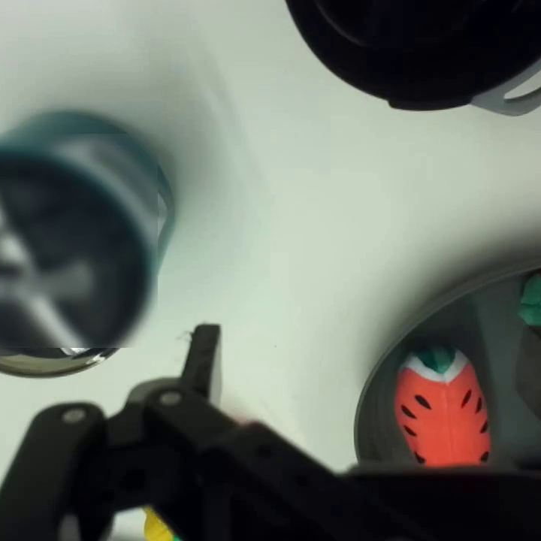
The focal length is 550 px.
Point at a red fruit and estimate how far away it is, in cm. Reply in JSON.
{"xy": [440, 403], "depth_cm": 32.1}
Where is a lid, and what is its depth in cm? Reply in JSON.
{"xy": [26, 254], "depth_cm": 24.5}
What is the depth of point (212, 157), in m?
0.314
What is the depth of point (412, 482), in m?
0.094
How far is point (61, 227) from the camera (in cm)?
24.3
